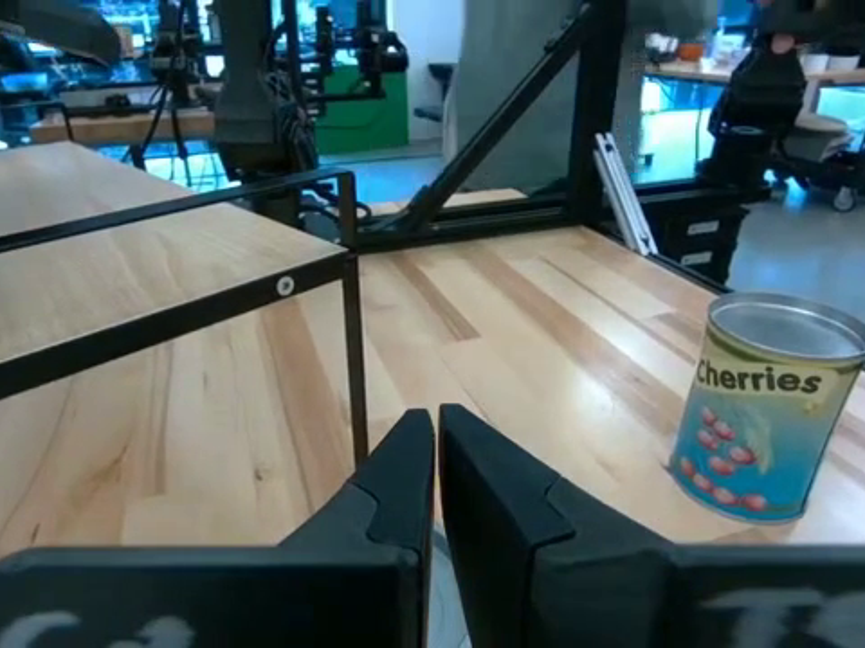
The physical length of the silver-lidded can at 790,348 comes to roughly 11.6 centimetres.
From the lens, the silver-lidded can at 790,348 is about 26.8 centimetres away.
